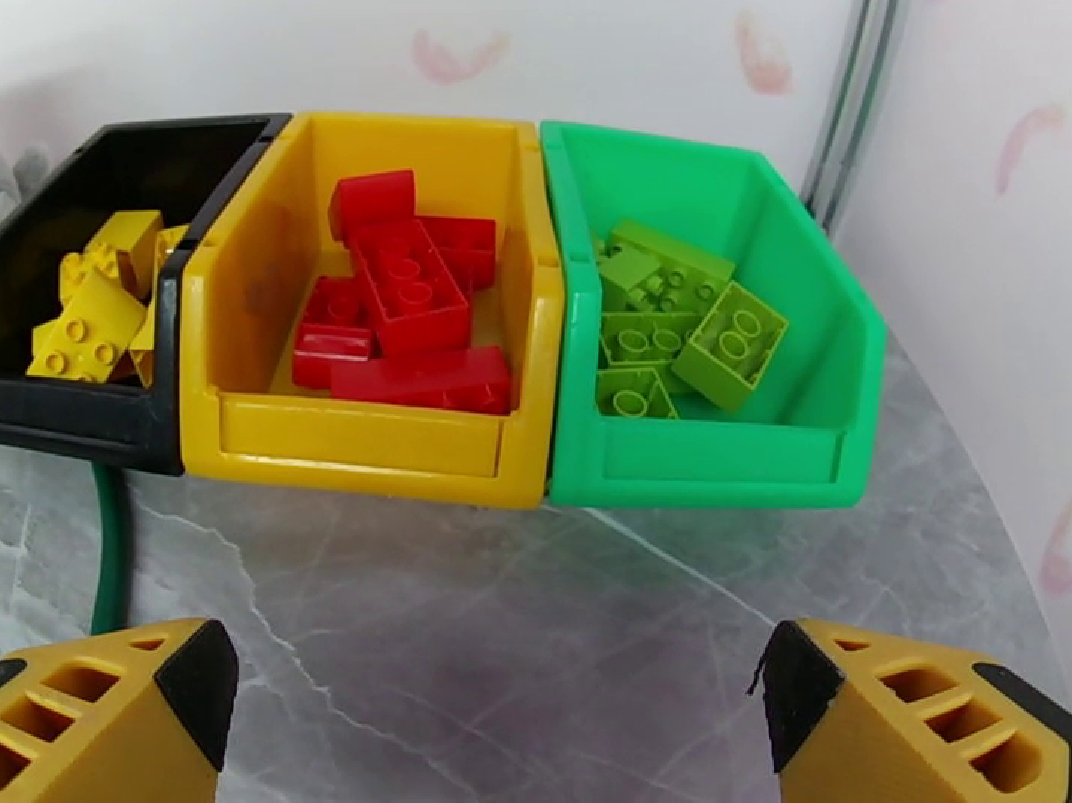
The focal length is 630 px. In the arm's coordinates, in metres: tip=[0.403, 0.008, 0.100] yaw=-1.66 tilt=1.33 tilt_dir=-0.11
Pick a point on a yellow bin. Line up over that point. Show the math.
Yellow bin: pixel (358, 441)
Spot straight below the gripper: (475, 770)
Offset right in the image ≈ -0.040 m
Offset up in the image ≈ 0.091 m
Image right, in the arm's axes = (cos(yaw), sin(yaw)) = (cos(-1.66), sin(-1.66)) = (-0.089, -0.996)
Image up, in the arm's axes = (-sin(yaw), cos(yaw)) = (0.996, -0.089)
Move = offset right · image right + offset up · image up = -0.040 · (-0.089, -0.996) + 0.091 · (0.996, -0.089) = (0.094, 0.032) m
Goal = tip + move = (0.403, 0.008) + (0.094, 0.032) = (0.497, 0.040) m
Distance to move = √(0.094² + 0.032²) = 0.099 m
Lined up before the move (within 0.02 m)? 0.099 ≥ 0.02, so no
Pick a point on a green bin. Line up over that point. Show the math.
Green bin: pixel (719, 456)
Spot straight below the gripper: (475, 770)
Offset right in the image ≈ 0.075 m
Offset up in the image ≈ 0.090 m
Image right, in the arm's axes = (cos(yaw), sin(yaw)) = (cos(-1.66), sin(-1.66)) = (-0.089, -0.996)
Image up, in the arm's axes = (-sin(yaw), cos(yaw)) = (0.996, -0.089)
Move = offset right · image right + offset up · image up = 0.075 · (-0.089, -0.996) + 0.090 · (0.996, -0.089) = (0.083, -0.083) m
Goal = tip + move = (0.403, 0.008) + (0.083, -0.083) = (0.486, -0.075) m
Distance to move = √(0.083² + (-0.083)²) = 0.117 m
Lined up before the move (within 0.02 m)? 0.117 ≥ 0.02, so no
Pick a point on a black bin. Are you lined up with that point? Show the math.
Black bin: pixel (23, 398)
Spot straight below the gripper: (475, 770)
Offset right in the image ≈ -0.178 m
Offset up in the image ≈ 0.094 m
Image right, in the arm's axes = (cos(yaw), sin(yaw)) = (cos(-1.66), sin(-1.66)) = (-0.089, -0.996)
Image up, in the arm's axes = (-sin(yaw), cos(yaw)) = (0.996, -0.089)
Move = offset right · image right + offset up · image up = -0.178 · (-0.089, -0.996) + 0.094 · (0.996, -0.089) = (0.109, 0.169) m
Goal = tip + move = (0.403, 0.008) + (0.109, 0.169) = (0.512, 0.177) m
Distance to move = √(0.109² + 0.169²) = 0.201 m
Lined up (within 0.02 m)? 0.201 ≥ 0.02, so no
